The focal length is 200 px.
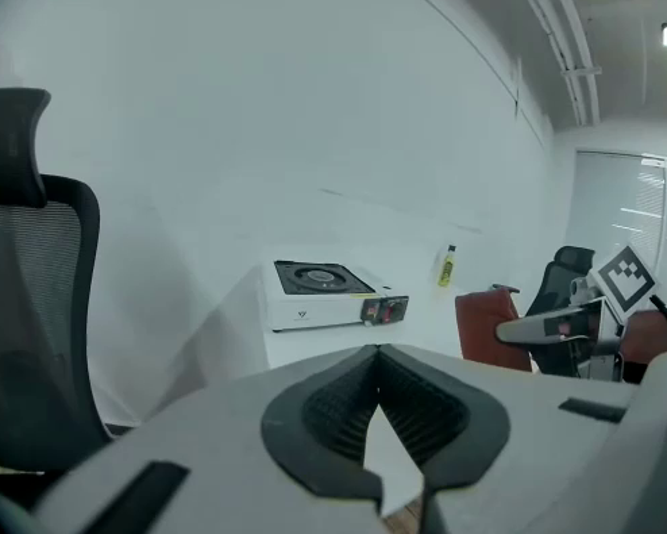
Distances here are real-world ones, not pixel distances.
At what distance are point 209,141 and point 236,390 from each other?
2.042 ft

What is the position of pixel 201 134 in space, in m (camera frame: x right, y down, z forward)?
(-0.367, -0.337, 0.450)

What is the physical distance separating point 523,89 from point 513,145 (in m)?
0.64

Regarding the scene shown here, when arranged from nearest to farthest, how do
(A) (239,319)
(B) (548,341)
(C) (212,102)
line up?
(B) (548,341) < (C) (212,102) < (A) (239,319)

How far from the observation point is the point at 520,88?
830mm

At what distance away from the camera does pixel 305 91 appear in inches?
19.56

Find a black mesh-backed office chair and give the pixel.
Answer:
(7,295)

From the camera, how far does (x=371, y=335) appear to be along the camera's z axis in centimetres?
44.6

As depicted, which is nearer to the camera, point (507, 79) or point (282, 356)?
point (282, 356)

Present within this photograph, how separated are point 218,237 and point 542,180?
103.94 inches

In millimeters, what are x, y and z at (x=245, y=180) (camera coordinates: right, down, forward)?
(-253, -234, 533)

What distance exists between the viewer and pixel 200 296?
58.3 cm

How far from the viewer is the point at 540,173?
1.25 m

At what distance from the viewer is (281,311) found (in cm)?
38.5

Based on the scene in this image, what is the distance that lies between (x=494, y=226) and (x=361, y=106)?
1.15 m

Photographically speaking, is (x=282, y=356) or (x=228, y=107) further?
(x=228, y=107)

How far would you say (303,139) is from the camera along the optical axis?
21.60 inches

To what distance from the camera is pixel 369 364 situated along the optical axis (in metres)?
0.10
